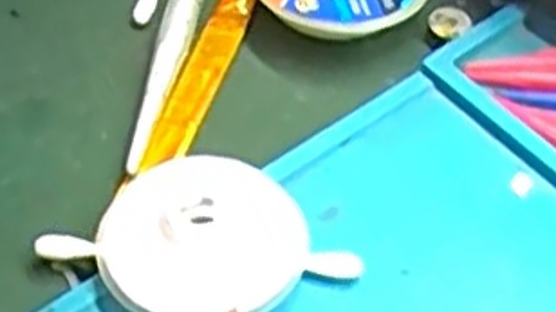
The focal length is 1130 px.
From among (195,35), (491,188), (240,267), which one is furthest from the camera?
(195,35)

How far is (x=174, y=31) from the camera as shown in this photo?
28.7cm

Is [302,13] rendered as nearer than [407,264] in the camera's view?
No

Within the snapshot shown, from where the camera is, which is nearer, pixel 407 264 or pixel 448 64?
pixel 407 264

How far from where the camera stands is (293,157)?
266 millimetres

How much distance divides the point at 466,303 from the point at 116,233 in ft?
0.251

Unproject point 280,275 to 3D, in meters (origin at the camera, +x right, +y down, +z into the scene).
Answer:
(0.001, 0.025, 0.239)

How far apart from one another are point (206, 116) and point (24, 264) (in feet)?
0.187

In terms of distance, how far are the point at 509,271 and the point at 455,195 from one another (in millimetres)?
21

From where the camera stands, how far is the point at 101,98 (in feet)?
0.915

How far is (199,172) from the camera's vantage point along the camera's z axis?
25.0cm

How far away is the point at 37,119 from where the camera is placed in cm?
27.6

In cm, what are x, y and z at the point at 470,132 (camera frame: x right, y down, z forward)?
(4.5, -0.6, 26.9)

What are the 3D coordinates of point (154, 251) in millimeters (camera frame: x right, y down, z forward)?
(-26, 20, 239)

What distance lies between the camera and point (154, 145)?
26.6cm

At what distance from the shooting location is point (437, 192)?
0.852 ft

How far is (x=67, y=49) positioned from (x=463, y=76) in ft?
0.331

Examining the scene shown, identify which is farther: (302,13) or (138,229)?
(302,13)

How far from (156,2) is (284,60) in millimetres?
39

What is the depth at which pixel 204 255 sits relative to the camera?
0.780 ft

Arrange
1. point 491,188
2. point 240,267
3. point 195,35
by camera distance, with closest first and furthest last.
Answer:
1. point 240,267
2. point 491,188
3. point 195,35

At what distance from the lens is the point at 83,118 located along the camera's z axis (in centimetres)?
27.7

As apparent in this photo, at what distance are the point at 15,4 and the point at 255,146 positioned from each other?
0.275 ft
